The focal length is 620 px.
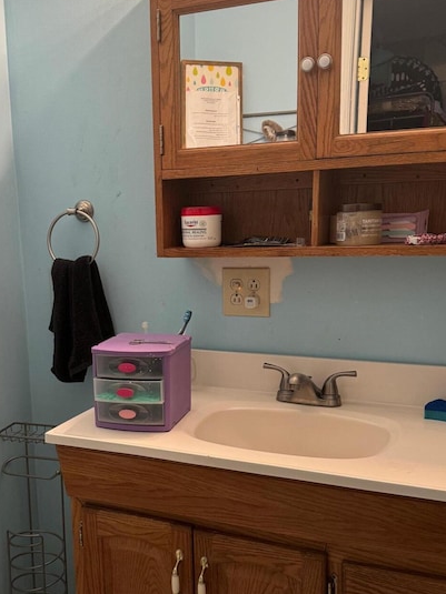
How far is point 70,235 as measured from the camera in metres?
1.87

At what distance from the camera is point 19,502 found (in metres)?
1.94

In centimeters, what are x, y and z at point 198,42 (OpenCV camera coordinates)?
(-6, -60, 152)

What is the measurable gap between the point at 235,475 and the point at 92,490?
37 centimetres

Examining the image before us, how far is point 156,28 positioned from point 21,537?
1563 mm

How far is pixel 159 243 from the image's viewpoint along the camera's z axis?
5.19ft

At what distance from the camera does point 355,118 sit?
4.57ft

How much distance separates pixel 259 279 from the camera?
168 cm

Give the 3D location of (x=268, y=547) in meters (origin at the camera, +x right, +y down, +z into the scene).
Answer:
(0.10, 0.53, 1.30)

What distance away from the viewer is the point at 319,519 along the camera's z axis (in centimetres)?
124

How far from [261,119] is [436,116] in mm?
379

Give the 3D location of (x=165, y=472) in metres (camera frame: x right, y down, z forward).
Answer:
(-0.13, 0.38, 1.34)

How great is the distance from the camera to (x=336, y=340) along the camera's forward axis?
1640 mm

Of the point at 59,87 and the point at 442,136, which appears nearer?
the point at 442,136

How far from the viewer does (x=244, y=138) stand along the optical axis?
1497mm

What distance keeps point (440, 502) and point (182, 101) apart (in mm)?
1042

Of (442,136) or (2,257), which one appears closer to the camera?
(442,136)

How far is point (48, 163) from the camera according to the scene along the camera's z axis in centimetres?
186

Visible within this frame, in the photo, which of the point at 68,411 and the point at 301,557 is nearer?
the point at 301,557

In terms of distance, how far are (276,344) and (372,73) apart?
70cm

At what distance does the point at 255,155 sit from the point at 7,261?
866 millimetres
